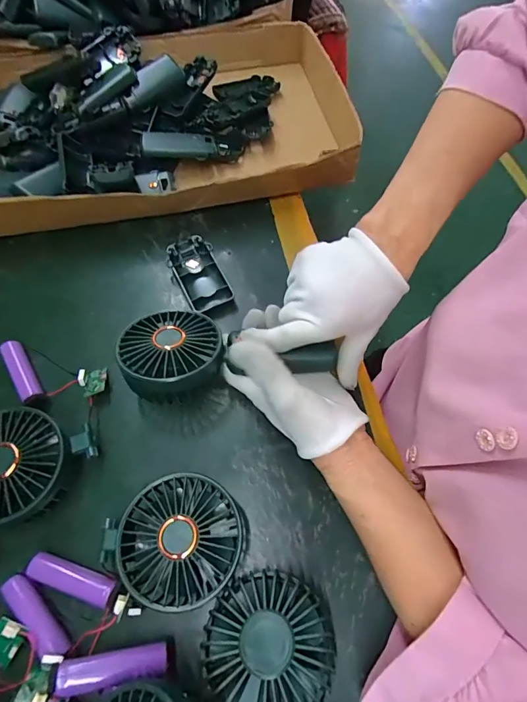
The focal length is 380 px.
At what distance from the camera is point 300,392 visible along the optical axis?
0.922 ft

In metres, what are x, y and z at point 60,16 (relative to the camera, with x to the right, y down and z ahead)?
(-0.292, -0.482, 0.554)

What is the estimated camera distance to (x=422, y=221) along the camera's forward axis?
0.991ft

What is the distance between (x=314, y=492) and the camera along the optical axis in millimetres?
321

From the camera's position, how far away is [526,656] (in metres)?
0.206

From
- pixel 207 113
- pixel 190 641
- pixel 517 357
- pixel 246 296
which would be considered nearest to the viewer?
pixel 517 357

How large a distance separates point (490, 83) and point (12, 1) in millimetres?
652

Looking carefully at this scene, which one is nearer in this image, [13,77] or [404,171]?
[404,171]

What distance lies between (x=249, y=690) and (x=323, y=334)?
0.235m

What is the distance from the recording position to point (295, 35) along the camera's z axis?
56.2 cm

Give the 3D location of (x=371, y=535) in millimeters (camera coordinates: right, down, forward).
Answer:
(75, 128, 266)

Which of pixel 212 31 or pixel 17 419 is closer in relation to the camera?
pixel 17 419

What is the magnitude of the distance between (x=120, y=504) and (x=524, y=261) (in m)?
0.343

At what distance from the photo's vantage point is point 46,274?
426 mm

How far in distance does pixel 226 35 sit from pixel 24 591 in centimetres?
69.9

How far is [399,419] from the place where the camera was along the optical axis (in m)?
0.363

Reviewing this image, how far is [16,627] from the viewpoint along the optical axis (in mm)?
263

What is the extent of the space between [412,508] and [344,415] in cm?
7.9

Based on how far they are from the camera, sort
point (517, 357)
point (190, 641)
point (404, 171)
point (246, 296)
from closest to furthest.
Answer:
point (517, 357) → point (190, 641) → point (404, 171) → point (246, 296)

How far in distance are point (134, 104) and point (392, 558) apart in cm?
56.9

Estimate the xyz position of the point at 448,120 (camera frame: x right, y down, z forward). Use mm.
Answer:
(144, -179, 300)

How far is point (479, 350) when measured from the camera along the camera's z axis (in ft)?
0.799

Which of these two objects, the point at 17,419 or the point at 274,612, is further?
the point at 17,419
